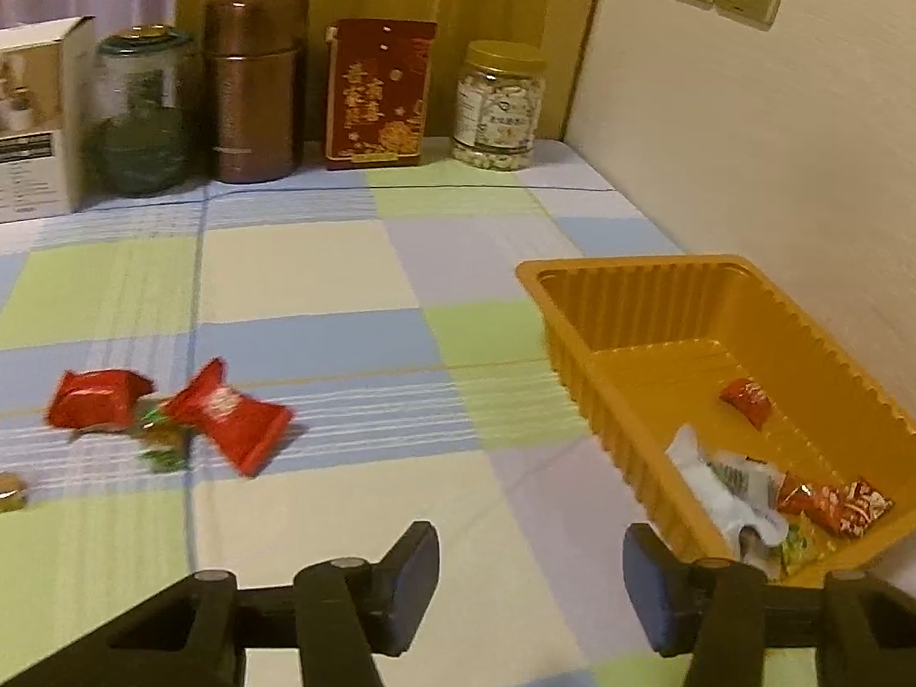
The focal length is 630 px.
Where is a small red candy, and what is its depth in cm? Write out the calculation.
Location: (742, 393)
Edges: (729, 383), (768, 416)
Size in the image = sqrt((768 - 729)**2 + (416 - 383)**2) = 51 px
True size ~ 3.7 cm
Distance from the camera = focal length * true size / size in the image = 630 * 3.7 / 51 = 45.7 cm
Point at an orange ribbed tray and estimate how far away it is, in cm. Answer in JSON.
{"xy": [644, 336], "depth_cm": 46.9}
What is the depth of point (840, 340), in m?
0.46
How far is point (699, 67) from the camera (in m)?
0.55
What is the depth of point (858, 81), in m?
0.40
